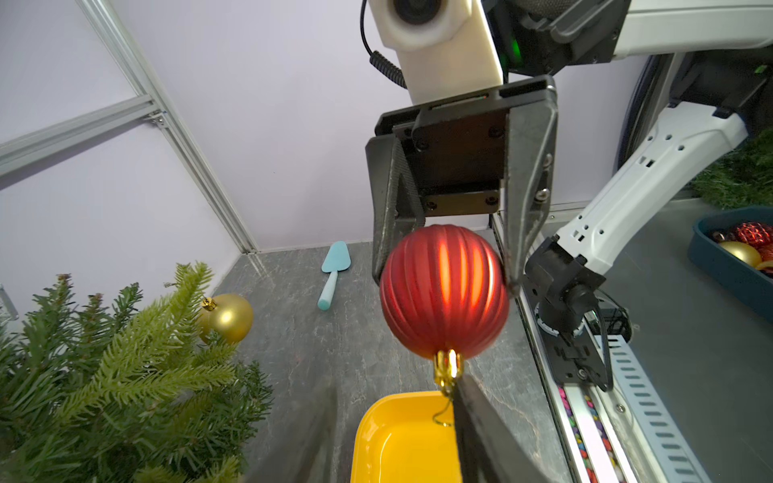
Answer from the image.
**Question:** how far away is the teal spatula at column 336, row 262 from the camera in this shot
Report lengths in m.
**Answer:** 0.667 metres

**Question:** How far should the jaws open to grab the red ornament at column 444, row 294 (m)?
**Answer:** 0.046 metres

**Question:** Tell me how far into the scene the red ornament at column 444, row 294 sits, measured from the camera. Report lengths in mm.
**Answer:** 94 millimetres

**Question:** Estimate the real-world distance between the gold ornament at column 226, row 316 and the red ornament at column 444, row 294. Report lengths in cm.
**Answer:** 29.7 centimetres

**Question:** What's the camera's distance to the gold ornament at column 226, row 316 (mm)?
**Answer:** 303 millimetres

